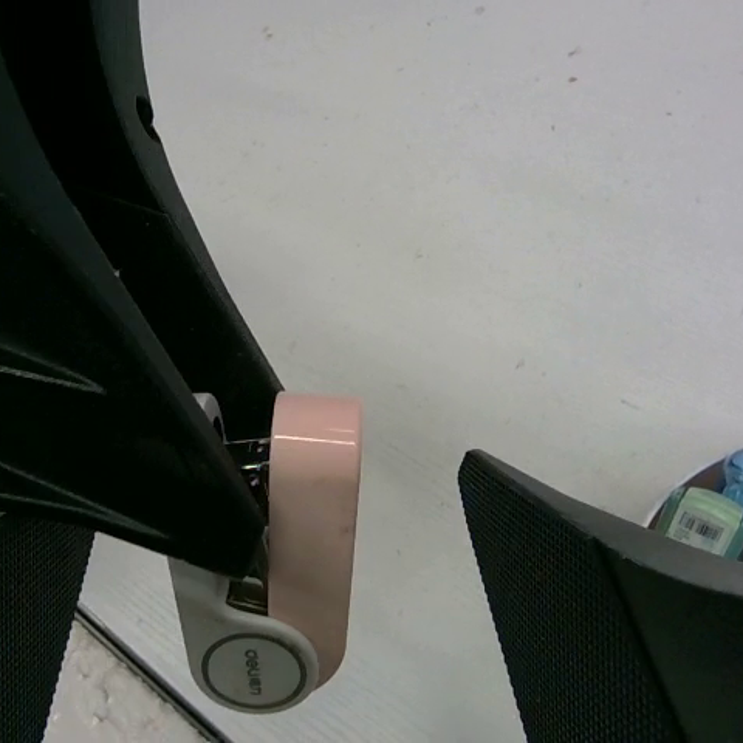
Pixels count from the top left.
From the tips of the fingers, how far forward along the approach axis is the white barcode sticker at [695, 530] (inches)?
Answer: 0.7 in.
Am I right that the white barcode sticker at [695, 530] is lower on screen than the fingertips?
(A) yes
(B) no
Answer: (A) yes
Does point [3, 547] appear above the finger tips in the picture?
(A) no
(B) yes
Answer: (A) no
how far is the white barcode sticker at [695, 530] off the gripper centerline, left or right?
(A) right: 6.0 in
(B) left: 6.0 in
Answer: (A) right: 6.0 in
